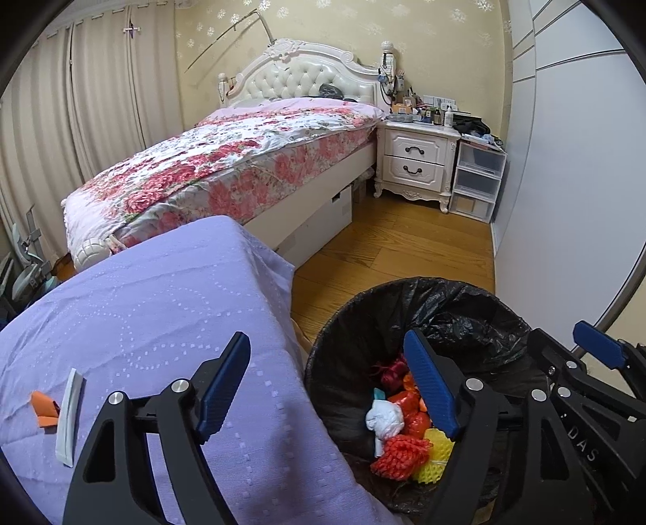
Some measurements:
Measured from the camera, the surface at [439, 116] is 1352 mm away.
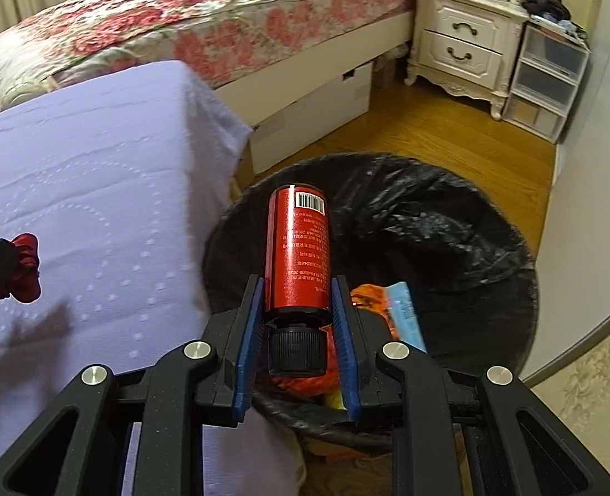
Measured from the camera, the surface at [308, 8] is 817 mm away.
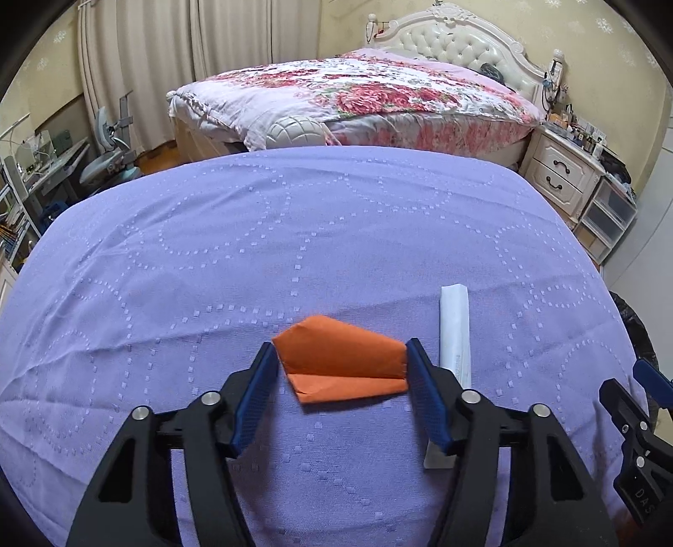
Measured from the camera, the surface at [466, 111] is 597 mm away.
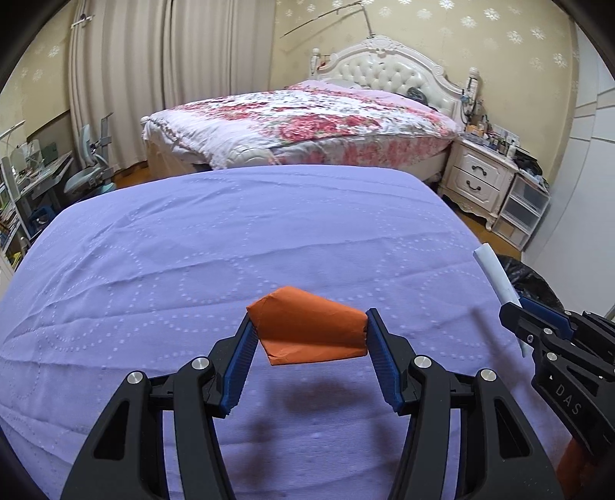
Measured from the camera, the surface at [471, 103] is 1279 mm away.
